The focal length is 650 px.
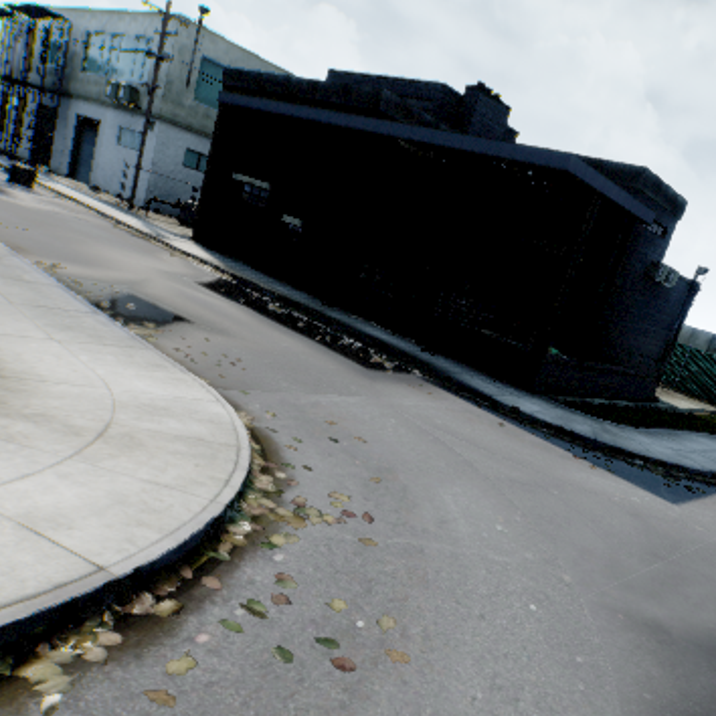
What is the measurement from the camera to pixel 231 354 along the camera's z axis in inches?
505

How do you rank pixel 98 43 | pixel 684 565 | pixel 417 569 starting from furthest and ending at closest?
pixel 98 43
pixel 684 565
pixel 417 569

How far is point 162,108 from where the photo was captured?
1489 inches

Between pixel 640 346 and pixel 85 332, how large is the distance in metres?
19.6

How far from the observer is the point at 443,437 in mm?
11233

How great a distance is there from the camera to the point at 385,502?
7697 mm

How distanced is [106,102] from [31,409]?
131ft

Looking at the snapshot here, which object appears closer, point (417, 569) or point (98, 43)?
point (417, 569)

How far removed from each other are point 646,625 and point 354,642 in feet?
11.2

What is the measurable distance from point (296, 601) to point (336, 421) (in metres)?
5.31

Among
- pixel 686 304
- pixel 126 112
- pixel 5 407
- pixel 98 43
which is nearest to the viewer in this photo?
pixel 5 407

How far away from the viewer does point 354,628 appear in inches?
198

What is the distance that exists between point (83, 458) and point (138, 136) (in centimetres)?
3730

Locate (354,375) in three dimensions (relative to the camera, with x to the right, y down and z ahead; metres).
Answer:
(0.02, 0.44, 14.18)

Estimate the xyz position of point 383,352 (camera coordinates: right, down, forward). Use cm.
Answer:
(79, -5, 1777)

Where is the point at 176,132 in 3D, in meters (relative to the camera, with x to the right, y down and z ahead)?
(-9.48, -12.01, 38.81)

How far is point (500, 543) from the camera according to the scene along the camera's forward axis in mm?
7377

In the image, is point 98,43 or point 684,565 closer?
point 684,565

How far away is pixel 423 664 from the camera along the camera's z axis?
475 cm

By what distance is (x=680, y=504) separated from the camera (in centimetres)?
1122

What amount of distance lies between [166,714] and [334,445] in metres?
5.59

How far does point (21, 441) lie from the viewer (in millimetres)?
6411

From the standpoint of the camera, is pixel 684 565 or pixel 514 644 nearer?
pixel 514 644
